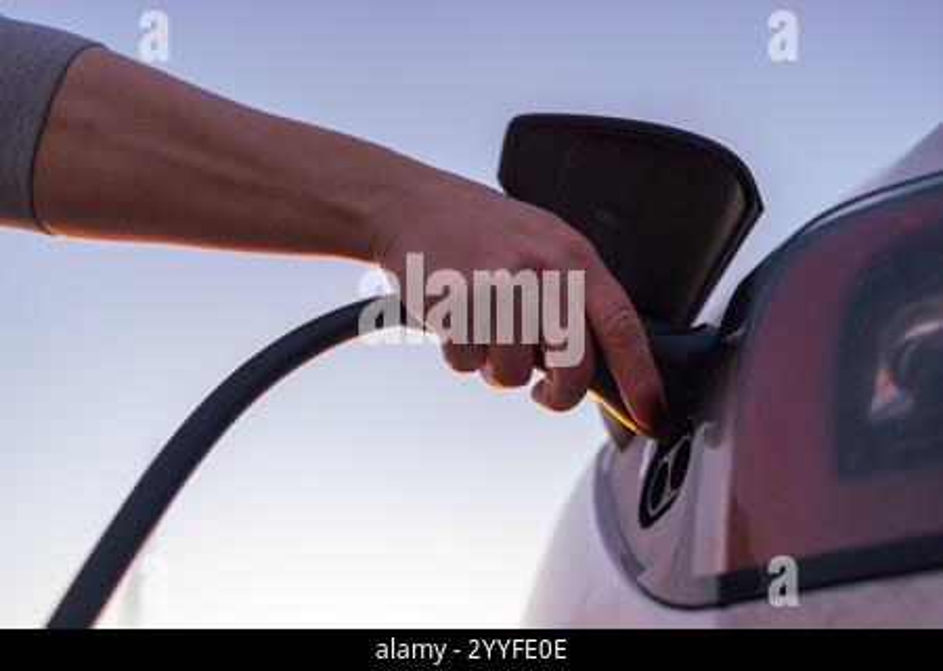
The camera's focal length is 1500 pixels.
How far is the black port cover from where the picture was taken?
Approx. 93.9 cm
